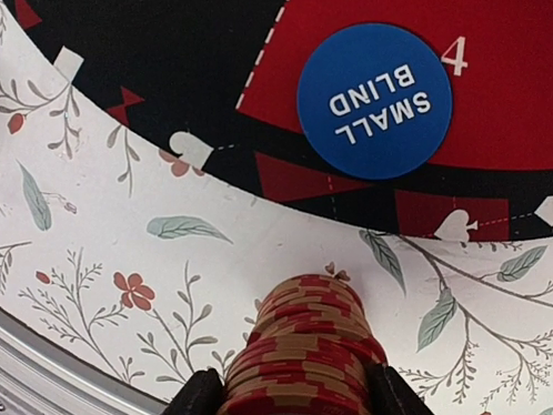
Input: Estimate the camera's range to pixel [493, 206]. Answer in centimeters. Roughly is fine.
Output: around 12 cm
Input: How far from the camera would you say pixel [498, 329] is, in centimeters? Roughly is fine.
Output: around 14 cm
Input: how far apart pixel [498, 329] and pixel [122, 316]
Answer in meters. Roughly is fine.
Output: around 0.16 m
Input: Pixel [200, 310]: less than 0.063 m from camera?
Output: no
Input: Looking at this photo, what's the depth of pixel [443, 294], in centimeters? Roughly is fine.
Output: around 13 cm
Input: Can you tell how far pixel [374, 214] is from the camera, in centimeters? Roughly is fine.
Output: around 12 cm
